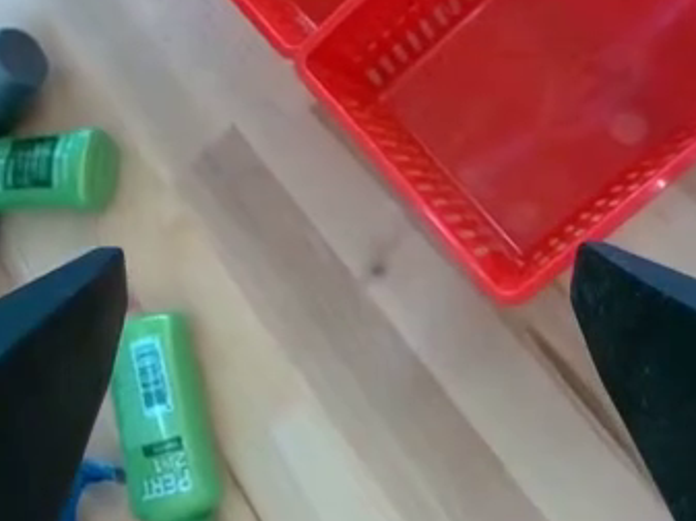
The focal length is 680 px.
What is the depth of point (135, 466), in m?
0.27
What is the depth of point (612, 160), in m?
0.25
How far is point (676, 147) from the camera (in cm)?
21.5
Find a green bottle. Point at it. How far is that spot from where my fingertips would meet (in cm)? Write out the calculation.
Where the fingertips would meet: pixel (366, 284), depth ~ 10.9 cm
Green bottle: pixel (170, 460), depth ~ 26.4 cm
Ahead = object depth - fingertip depth = 26.4 - 10.9 = 15.5 cm
Right of the fingertips ~ -6.2 cm
Down from the fingertips ~ 9.6 cm
Total distance = sqrt(ahead**2 + right**2 + down**2) = sqrt(15.5**2 + (-6.2)**2 + 9.6**2) = 19.3 cm
